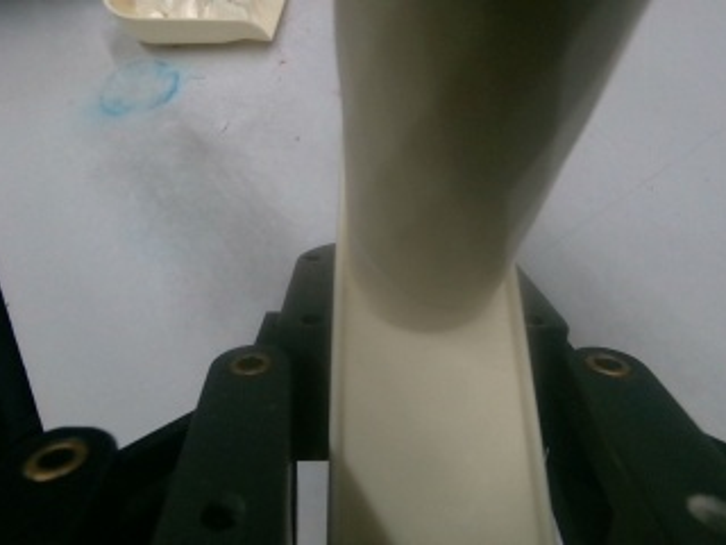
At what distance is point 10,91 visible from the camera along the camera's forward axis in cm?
30.0

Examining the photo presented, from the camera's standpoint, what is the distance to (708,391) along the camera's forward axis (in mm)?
180

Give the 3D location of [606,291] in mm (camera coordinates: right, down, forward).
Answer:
(99, 8, 201)

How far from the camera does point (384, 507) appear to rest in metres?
0.06

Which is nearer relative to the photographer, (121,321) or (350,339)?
(350,339)

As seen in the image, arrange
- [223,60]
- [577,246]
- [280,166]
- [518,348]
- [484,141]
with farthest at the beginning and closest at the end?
[223,60] → [280,166] → [577,246] → [518,348] → [484,141]

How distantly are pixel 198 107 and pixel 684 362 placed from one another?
0.859 ft

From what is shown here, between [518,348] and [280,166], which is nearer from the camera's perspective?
[518,348]

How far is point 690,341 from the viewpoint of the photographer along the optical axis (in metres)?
0.19

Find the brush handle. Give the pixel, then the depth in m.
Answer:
[427,171], 0.059 m

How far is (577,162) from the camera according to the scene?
9.05 inches

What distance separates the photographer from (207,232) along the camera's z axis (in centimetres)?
23.4

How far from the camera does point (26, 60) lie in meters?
0.31

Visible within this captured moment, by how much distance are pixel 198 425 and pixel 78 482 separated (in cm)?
1.4

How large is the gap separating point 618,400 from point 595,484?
1.1cm

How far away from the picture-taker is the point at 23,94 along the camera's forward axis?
29.7 centimetres

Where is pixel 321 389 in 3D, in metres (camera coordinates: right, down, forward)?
(-0.007, 0.018, 0.077)

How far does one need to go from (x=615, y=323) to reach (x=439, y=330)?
5.72 inches
